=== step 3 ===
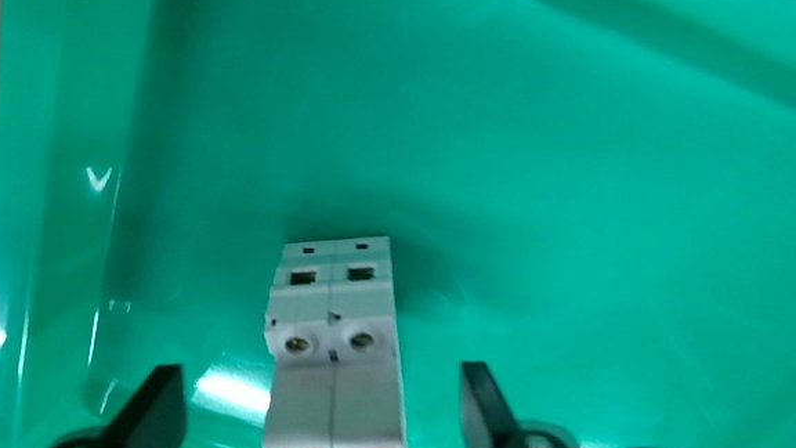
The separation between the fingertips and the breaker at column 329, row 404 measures three centimetres.
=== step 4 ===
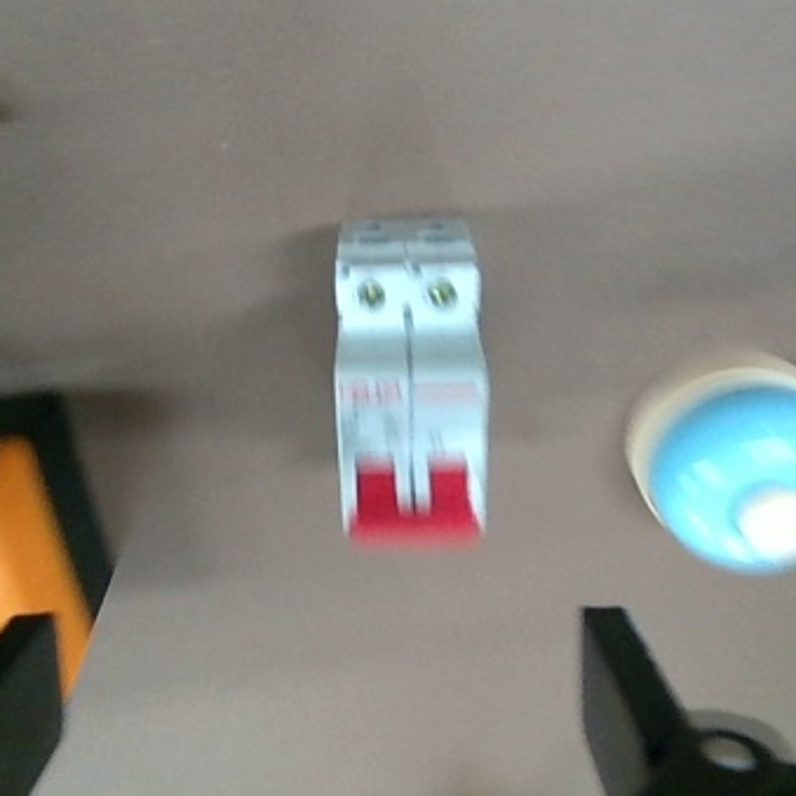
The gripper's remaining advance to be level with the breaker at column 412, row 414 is six centimetres.
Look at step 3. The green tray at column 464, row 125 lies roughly nine centimetres from the fingertips.
